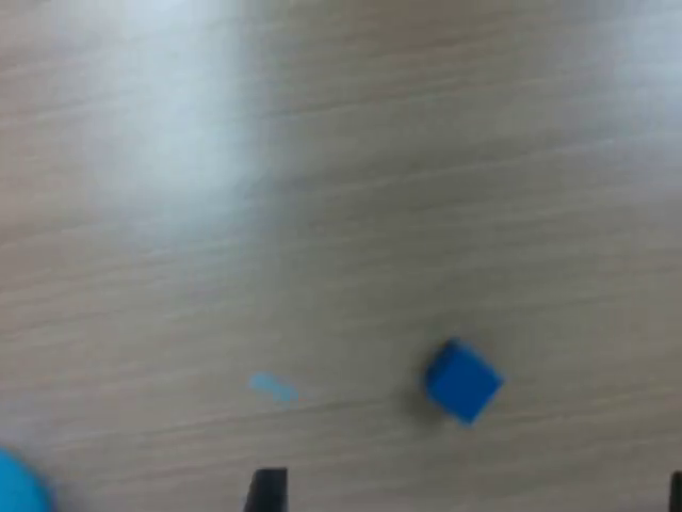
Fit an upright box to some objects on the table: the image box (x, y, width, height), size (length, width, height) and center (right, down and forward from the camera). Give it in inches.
1. blue cube: [425, 340, 78, 85]; [1.1, 1.1, 0.9]; [2.2, 2.3, 12.2] in

